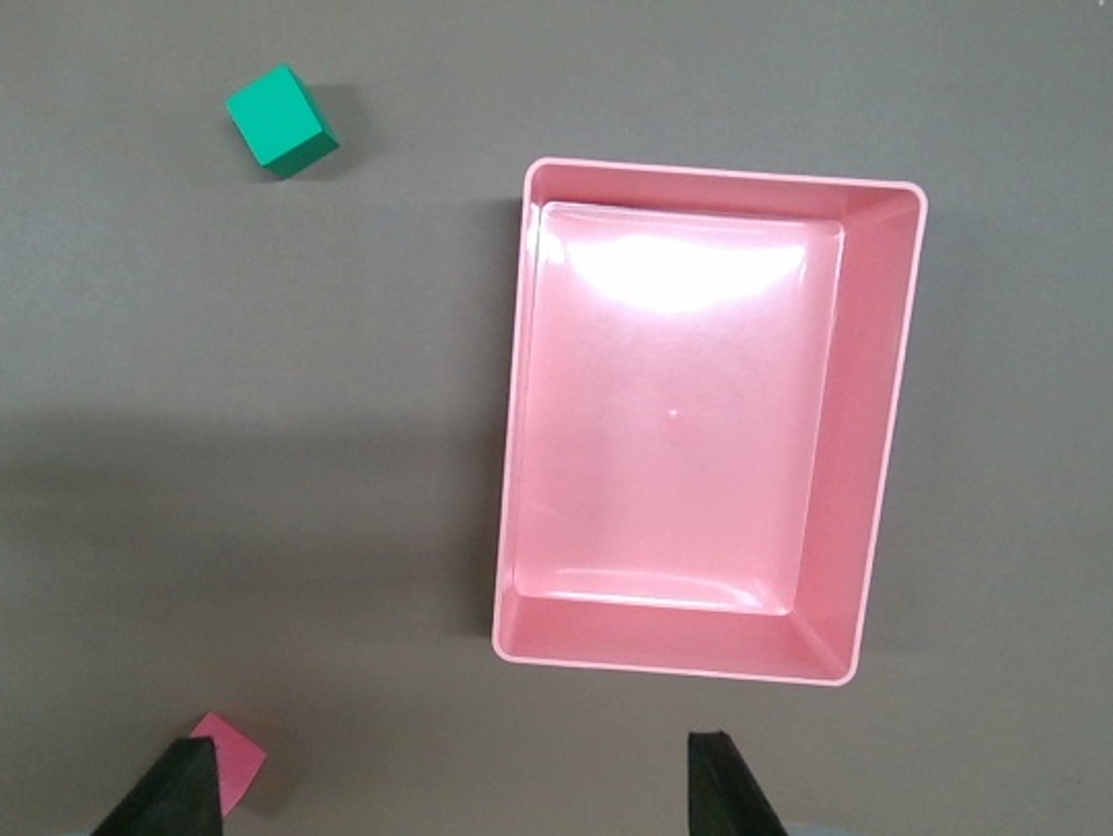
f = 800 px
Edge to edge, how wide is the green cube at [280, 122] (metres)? Approximately 0.054 m
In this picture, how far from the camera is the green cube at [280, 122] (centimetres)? Approximately 52.4 cm
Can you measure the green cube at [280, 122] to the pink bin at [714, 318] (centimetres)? Approximately 33.1 cm
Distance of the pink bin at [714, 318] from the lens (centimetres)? Approximately 58.5 cm
